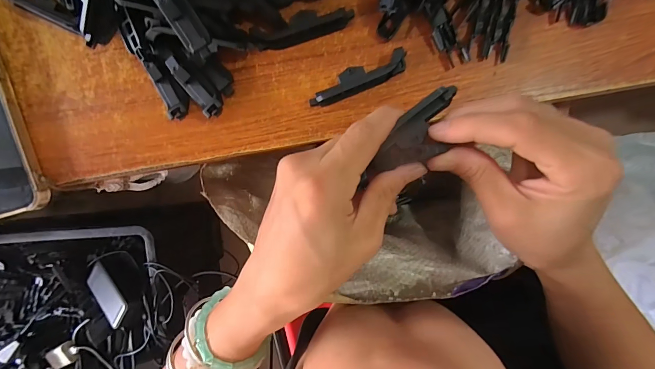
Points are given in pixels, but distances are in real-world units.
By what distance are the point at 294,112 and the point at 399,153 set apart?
10.8 centimetres

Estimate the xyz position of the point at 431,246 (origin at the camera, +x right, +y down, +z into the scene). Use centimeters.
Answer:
(11.2, 6.7, 35.1)

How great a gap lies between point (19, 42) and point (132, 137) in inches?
4.59

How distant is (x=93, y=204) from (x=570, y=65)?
1060 millimetres

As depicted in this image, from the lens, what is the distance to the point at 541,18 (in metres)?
0.238

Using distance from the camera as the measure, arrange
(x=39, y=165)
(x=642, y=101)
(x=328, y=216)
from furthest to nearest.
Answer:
(x=642, y=101)
(x=39, y=165)
(x=328, y=216)

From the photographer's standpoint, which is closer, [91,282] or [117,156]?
[117,156]

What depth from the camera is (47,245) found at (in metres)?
0.643

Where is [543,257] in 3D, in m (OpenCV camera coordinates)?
(0.120, 0.041, 0.180)

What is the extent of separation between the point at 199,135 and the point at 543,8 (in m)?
0.275

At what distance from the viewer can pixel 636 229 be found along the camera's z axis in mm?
627

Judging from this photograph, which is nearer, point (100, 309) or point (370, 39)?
point (370, 39)

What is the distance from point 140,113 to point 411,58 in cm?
21.6

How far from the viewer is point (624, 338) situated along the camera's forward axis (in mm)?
225

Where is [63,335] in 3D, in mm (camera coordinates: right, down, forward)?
(-521, 297, 638)

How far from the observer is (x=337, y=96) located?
0.239m

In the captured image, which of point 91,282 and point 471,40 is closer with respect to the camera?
point 471,40

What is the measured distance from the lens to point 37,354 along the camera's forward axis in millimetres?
634

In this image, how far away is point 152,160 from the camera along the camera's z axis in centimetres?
25.9

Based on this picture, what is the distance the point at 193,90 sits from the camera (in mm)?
244

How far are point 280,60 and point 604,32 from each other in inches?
9.41

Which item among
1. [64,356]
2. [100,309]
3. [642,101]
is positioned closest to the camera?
[100,309]

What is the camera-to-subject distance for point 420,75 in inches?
9.67
